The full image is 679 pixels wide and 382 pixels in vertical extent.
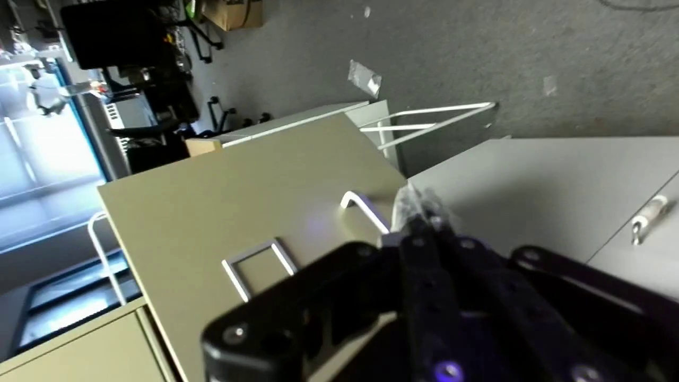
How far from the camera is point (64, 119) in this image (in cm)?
522.0

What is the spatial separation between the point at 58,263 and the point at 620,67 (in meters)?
6.419

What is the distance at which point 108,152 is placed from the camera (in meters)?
4.934

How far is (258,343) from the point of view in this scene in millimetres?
82

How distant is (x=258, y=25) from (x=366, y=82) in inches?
47.66

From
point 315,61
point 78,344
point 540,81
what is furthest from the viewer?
point 315,61

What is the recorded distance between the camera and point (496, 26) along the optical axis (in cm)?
147.8

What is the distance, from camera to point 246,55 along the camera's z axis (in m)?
3.210

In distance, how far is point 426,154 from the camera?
6.544 ft

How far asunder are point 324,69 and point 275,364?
248.8 cm

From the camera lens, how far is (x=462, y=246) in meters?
0.126

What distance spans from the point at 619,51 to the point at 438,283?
1.448m

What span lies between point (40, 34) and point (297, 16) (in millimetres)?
3258

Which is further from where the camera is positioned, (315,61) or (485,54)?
(315,61)

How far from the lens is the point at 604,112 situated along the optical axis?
1.283 m

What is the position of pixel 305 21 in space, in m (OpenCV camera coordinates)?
(-0.231, -1.056, 2.406)

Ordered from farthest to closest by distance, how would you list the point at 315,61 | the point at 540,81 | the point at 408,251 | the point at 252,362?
the point at 315,61 → the point at 540,81 → the point at 408,251 → the point at 252,362

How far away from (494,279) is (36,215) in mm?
6728

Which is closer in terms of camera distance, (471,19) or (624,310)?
(624,310)

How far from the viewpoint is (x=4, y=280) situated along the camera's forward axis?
505.8 centimetres

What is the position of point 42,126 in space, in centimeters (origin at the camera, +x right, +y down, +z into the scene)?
(-396.6, -86.7, 514.3)

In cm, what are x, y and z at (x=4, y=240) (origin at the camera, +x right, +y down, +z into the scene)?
(-450.7, 63.7, 518.8)

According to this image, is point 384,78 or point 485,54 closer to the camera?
point 485,54
